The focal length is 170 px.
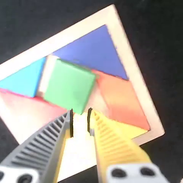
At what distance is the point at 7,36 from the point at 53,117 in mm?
77

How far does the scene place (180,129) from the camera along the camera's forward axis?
0.561 ft

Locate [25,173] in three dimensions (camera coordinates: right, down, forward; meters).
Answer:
(-0.027, 0.033, 0.069)

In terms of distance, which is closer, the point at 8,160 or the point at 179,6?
the point at 8,160

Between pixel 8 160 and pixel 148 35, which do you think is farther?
pixel 148 35

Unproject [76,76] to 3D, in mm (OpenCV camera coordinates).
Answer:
(-12, -12, 138)

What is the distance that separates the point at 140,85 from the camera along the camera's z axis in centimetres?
15.3

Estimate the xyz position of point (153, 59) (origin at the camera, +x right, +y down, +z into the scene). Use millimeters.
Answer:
(52, -27, 150)

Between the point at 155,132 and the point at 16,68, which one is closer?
the point at 16,68

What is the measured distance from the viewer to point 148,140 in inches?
6.67

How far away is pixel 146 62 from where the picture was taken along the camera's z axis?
15.0cm

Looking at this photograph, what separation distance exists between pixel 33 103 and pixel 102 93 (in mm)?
61

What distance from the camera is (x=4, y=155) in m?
0.17

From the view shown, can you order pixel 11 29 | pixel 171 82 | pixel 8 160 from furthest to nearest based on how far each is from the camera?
pixel 171 82 → pixel 11 29 → pixel 8 160

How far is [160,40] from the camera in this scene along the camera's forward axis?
14.6 cm

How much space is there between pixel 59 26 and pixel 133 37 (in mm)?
60

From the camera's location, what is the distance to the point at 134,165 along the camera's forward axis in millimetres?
77

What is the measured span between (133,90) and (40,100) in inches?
3.22

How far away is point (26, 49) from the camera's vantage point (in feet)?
0.46

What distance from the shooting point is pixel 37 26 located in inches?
5.34

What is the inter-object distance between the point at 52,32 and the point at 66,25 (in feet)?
0.04

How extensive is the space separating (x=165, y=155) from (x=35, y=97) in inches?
5.46

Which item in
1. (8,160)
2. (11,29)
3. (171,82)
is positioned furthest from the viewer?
(171,82)
